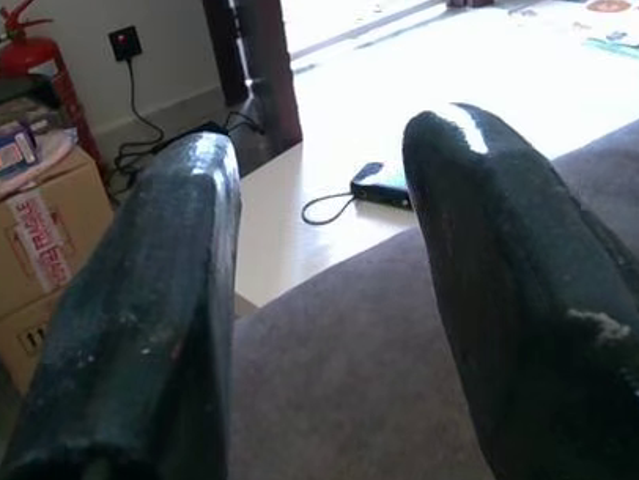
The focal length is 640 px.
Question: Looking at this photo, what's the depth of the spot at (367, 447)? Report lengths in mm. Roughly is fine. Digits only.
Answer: 324

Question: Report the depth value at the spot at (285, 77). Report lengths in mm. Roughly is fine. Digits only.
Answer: 969

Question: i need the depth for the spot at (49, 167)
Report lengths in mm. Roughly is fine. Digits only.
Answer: 911

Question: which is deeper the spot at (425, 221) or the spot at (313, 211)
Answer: spot at (313, 211)

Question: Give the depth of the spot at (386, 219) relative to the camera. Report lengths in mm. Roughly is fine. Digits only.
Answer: 831

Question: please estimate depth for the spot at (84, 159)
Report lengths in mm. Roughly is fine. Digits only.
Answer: 931

